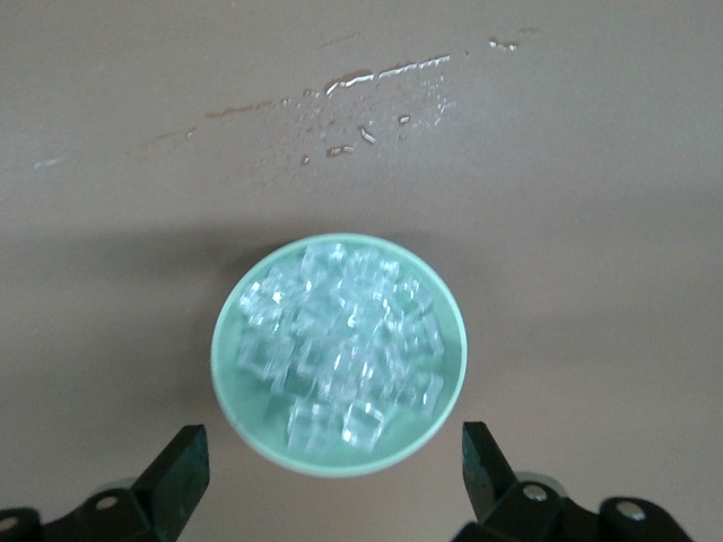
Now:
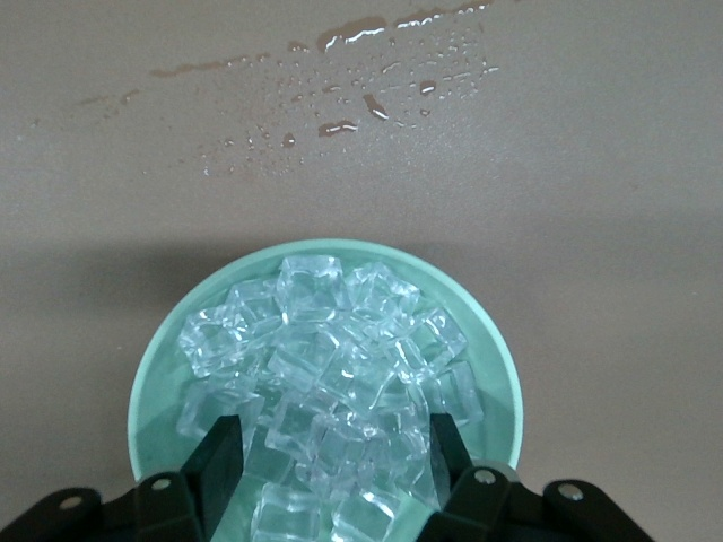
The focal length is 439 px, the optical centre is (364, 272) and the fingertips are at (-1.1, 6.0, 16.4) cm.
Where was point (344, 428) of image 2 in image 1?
[349, 360]
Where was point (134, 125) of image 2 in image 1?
[195, 152]
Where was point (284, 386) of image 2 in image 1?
[307, 333]
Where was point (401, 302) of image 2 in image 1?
[387, 273]
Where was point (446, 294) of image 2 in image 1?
[416, 268]
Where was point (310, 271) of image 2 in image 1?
[324, 253]
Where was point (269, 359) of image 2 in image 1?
[298, 314]
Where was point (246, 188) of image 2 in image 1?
[276, 194]
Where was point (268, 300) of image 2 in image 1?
[296, 274]
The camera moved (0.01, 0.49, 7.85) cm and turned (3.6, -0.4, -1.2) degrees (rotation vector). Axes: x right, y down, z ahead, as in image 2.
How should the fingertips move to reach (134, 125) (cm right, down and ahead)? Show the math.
Match in image 1: (195, 152)
Lens distortion: small
Corrected for the turn = (195, 152) rotated by (-3.6, 0.4, 1.2) degrees = (203, 178)
Parallax in x = 203 - 134 = 69 px
Pixels from centre = 203 - 364 = -161 px
Depth = (focal length * move right - pixels from centre * move ahead) / parallax = (439 * 0.01 - (-161) * 7.85) / 69 = (4.39 - (-1263.85)) / 69 = 1268.24 / 69 = 18.4 cm
Right of the camera = (x - centre x) * depth / focal length = (134 - 364) * 18.4 / 439 = -9.6 cm
Down from the camera = (y - centre y) * depth / focal length = (125 - 272) * 18.4 / 439 = -6.2 cm
Offset = (right, down, depth) - fingertips = (-9.6, -6.2, 18.4) - (-1.1, 6.0, 16.4) = (-8.5, -12.2, 2.0) cm
Would closing now pinch that exact spot? no
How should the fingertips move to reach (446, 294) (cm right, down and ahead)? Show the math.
Match in image 1: (416, 268)
Lens distortion: small
Corrected for the turn = (416, 268) rotated by (-3.6, 0.4, 1.2) degrees = (419, 297)
Parallax in x = 419 - 446 = -27 px
Pixels from centre = 419 - 364 = 55 px
Depth = (focal length * move right - pixels from centre * move ahead) / parallax = (439 * 0.01 - 55 * 7.85) / (-27) = (4.39 - 431.75) / (-27) = -427.36 / (-27) = 15.8 cm
Right of the camera = (x - centre x) * depth / focal length = (446 - 364) * 15.8 / 439 = 3.0 cm
Down from the camera = (y - centre y) * depth / focal length = (294 - 272) * 15.8 / 439 = 0.8 cm
Offset = (right, down, depth) - fingertips = (3.0, 0.8, 15.8) - (-1.1, 6.0, 16.4) = (4.1, -5.2, -0.6) cm
Would closing now pinch that exact spot? no
